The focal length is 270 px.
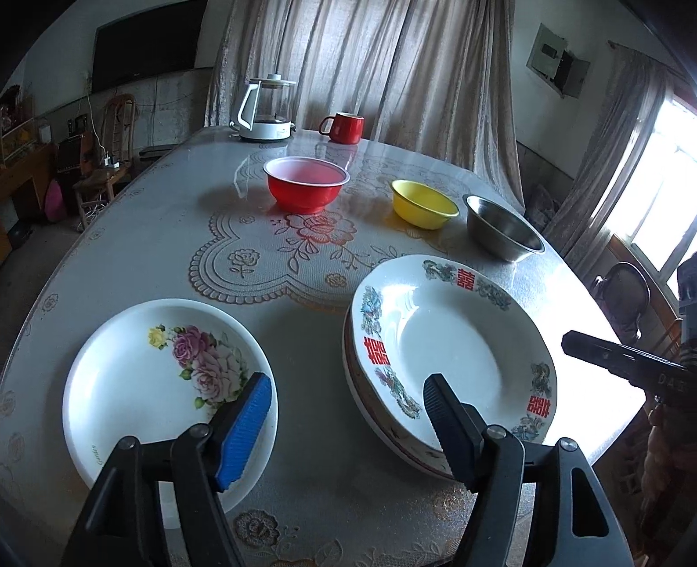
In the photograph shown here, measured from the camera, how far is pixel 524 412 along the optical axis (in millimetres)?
165

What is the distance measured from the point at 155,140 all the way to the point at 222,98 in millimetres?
676

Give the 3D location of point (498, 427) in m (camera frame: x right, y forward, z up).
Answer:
(0.049, 0.069, -0.045)

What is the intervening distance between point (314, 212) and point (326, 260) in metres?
0.10

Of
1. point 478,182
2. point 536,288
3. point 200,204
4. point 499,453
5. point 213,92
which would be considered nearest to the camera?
point 499,453

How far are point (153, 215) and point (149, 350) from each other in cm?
22.2

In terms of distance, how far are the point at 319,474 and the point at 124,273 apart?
0.26 metres

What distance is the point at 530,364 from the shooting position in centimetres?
20.1

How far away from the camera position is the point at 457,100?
1.43m

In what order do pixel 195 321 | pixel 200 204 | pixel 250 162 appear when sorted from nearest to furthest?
pixel 195 321 < pixel 200 204 < pixel 250 162

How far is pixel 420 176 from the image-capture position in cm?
62.7

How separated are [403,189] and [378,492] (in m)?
0.42

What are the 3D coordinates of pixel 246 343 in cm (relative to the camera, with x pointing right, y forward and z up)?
(-6.5, 16.0, -3.7)

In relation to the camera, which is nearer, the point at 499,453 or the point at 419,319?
the point at 499,453

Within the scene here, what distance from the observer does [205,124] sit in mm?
1480

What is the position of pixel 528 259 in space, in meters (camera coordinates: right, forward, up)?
(0.362, 0.456, 0.054)

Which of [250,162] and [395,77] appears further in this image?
[395,77]

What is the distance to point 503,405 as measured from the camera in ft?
0.60

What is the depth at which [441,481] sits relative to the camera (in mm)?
142

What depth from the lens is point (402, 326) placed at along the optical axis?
23.2cm

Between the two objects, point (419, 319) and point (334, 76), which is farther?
point (334, 76)

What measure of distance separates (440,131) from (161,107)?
6.754 feet

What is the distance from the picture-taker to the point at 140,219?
0.891ft
